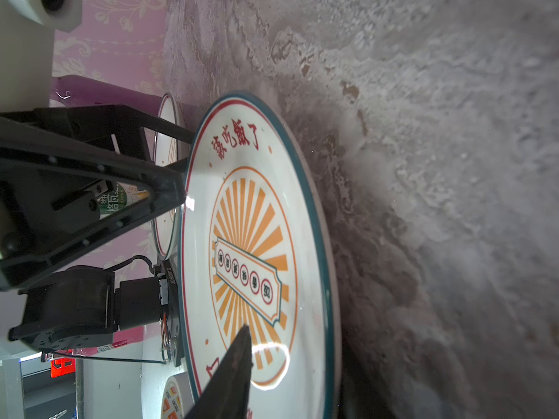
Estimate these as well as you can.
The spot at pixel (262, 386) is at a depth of 131 mm.
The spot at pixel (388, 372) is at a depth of 78 mm.
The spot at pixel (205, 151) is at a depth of 177 mm.
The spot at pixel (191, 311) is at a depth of 209 mm.
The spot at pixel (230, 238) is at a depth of 169 mm.
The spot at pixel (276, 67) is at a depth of 133 mm.
